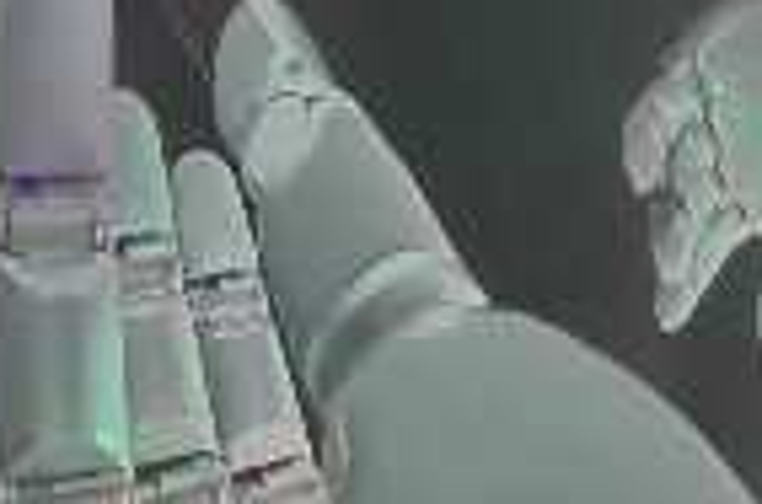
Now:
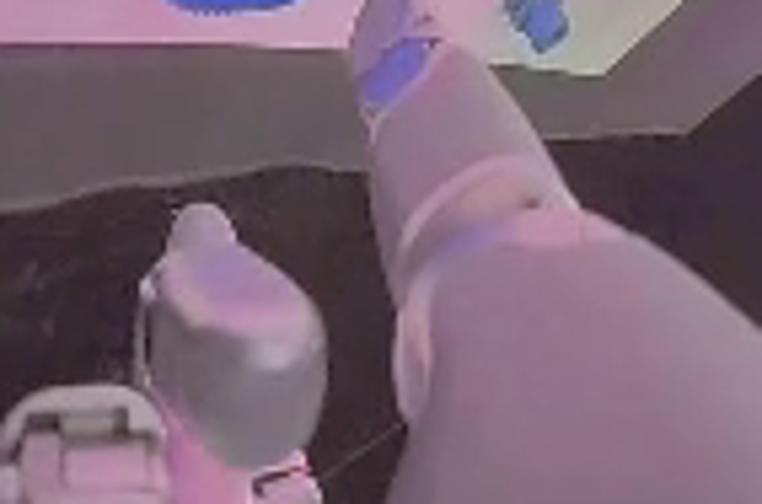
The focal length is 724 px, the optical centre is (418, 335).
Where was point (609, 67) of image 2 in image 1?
out of view
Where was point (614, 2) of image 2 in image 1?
out of view
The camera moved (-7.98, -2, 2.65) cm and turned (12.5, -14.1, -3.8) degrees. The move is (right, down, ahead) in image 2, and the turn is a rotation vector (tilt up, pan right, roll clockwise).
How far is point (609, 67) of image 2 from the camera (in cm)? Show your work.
Same point in image 1: out of view, so can't triangulate
Depth ≈ 41.7 cm
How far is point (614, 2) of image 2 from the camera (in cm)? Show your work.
Same point in image 1: out of view, so can't triangulate
Depth ≈ 33.1 cm
